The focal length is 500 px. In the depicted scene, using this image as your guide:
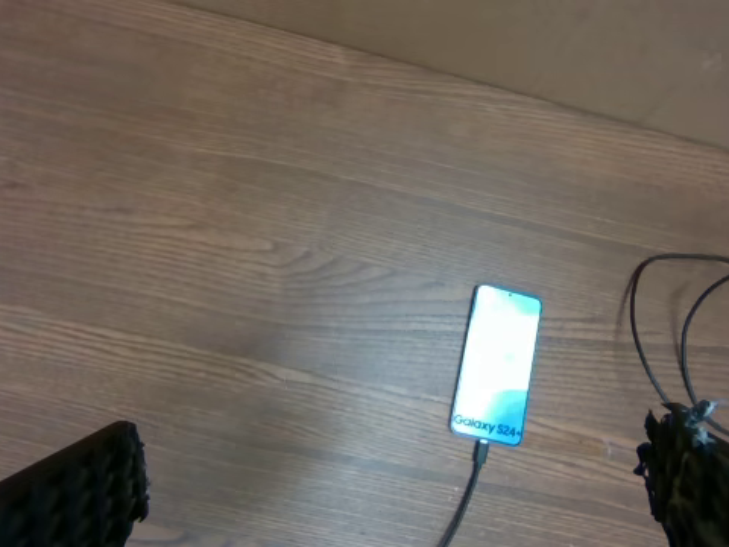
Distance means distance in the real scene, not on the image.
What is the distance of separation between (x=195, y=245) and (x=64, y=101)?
21.4 cm

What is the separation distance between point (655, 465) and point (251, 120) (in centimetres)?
53.5

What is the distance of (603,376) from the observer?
0.526m

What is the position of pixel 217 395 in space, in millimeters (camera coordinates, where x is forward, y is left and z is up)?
(480, 141, -118)

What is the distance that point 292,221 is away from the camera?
529mm

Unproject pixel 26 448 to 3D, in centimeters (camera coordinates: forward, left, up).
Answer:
(45.2, 30.4, -15.8)

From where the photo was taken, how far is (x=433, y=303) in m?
0.524

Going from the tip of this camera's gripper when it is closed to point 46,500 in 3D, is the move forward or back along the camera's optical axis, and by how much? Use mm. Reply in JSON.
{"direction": "back", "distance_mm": 27}

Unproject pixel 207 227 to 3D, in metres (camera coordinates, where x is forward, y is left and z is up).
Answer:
(0.517, 0.162, 0.048)

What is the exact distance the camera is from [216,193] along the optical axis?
527 mm

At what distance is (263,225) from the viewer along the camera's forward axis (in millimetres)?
524

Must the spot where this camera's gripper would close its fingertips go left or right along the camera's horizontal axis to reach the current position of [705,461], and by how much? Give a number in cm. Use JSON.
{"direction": "right", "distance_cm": 5.2}

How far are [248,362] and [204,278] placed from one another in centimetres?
9.6

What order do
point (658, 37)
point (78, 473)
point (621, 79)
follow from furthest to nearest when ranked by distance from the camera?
1. point (621, 79)
2. point (658, 37)
3. point (78, 473)

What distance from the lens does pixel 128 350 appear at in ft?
1.578

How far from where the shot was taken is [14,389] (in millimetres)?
462

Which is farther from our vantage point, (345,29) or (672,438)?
(345,29)

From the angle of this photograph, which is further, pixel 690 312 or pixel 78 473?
pixel 690 312

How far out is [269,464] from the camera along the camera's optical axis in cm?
47.1

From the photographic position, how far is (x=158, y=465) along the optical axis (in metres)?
0.460

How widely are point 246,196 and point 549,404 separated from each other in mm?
388

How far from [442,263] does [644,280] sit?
241 mm

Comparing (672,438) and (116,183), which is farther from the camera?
(116,183)

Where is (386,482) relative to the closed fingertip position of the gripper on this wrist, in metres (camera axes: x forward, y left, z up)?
(0.383, -0.019, -0.169)

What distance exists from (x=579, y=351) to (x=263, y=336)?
0.338m

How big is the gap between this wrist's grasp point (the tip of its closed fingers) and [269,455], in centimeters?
41.3

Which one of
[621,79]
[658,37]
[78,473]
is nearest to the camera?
[78,473]
